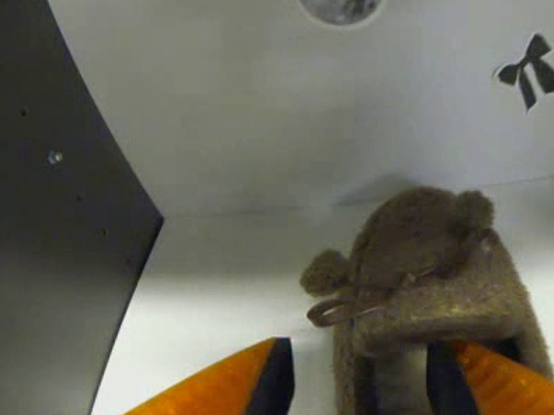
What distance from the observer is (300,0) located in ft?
0.62

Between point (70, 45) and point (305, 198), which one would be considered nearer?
point (70, 45)

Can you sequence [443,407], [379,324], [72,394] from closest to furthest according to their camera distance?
[443,407], [379,324], [72,394]

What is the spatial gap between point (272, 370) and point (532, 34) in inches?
8.17

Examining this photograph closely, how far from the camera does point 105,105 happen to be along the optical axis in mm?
259

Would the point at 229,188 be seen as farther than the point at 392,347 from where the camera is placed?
Yes

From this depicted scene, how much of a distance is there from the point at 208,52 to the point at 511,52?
15.9 cm

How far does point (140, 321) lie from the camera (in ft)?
0.87

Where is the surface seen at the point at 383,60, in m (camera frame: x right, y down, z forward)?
(0.053, -0.083, 0.209)

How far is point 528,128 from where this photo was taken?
0.742ft

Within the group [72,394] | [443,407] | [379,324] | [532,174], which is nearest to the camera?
[443,407]

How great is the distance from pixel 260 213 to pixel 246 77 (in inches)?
4.61

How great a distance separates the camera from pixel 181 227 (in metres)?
0.32

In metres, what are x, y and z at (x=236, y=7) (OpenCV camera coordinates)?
(-0.023, -0.108, 0.198)

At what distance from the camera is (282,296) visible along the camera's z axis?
0.26 metres

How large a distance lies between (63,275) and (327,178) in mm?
171

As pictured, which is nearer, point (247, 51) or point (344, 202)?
point (247, 51)

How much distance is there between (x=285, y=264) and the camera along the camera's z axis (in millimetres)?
274

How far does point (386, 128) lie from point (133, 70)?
14.9 cm

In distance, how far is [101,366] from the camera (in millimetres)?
238

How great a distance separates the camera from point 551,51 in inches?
7.30

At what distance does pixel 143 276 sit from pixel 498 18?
0.911ft

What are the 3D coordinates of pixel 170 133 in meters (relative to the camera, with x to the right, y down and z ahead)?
(-0.067, -0.049, 0.268)
